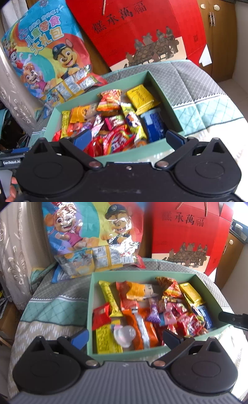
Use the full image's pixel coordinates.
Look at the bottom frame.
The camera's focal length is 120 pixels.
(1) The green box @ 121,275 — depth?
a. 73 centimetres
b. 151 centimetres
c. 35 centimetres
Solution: c.
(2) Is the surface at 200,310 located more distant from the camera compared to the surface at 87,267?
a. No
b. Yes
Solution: a.
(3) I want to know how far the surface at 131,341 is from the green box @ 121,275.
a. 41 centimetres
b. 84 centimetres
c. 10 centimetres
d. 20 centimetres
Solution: d.
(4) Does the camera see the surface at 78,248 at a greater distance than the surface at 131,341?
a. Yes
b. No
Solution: a.
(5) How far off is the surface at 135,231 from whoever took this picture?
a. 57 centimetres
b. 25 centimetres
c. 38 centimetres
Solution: c.
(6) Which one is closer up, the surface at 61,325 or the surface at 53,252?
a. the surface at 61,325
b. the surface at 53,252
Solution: a.
